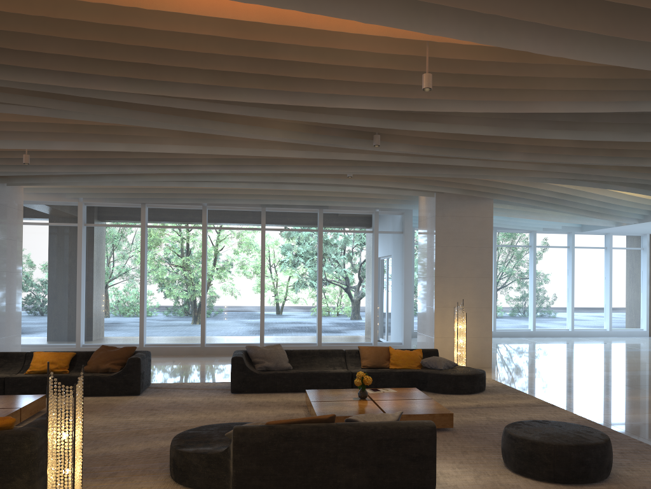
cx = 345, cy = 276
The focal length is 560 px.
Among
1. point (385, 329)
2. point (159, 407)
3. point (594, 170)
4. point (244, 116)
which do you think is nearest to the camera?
point (244, 116)

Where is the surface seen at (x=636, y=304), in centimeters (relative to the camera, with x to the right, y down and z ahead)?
(1002, 95, 1942)

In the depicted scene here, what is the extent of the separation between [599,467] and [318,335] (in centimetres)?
920

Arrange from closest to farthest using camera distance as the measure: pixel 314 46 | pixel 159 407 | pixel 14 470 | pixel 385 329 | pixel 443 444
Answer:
pixel 14 470, pixel 314 46, pixel 443 444, pixel 159 407, pixel 385 329

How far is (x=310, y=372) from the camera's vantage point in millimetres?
8859

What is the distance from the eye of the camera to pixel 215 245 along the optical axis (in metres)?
13.5

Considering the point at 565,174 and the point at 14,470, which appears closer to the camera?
the point at 14,470

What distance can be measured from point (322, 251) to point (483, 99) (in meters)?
8.31

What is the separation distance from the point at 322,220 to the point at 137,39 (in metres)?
8.95

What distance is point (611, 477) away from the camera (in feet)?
16.7

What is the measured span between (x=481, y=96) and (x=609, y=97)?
4.21 feet

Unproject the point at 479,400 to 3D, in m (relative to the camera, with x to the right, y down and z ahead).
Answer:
(2.01, 1.83, 8.40)

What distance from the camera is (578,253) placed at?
19.1m

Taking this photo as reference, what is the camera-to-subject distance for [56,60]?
4.96 m

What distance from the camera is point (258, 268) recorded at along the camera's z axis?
13.6 meters

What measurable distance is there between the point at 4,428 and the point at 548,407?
663 cm

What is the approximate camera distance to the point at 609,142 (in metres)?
7.95

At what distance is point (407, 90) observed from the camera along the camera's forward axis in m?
5.60

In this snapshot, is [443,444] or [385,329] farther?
[385,329]

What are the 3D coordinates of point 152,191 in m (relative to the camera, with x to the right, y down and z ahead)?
(-4.24, -1.88, 12.44)

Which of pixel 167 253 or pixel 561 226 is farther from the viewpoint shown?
pixel 561 226

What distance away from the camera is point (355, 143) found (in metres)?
7.29

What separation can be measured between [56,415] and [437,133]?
5645mm
